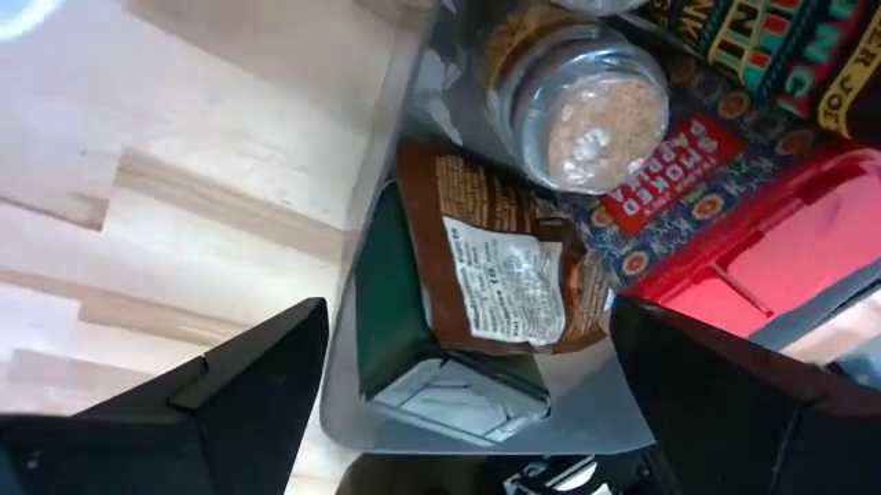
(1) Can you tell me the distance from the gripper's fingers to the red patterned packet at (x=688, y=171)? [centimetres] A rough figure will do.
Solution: Distance is 7cm.
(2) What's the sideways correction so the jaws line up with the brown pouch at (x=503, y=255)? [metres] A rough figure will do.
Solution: 0.01m right or so.
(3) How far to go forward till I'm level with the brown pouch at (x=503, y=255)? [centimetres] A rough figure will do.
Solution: 4cm from the fingertips.
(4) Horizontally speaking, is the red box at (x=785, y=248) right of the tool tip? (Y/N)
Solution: Y
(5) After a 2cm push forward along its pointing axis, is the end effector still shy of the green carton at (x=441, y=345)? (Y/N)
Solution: N
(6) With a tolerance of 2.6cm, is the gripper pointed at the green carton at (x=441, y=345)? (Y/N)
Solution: Y
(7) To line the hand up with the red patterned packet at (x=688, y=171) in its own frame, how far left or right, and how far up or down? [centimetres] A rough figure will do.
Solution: It's 5cm right and 3cm up.
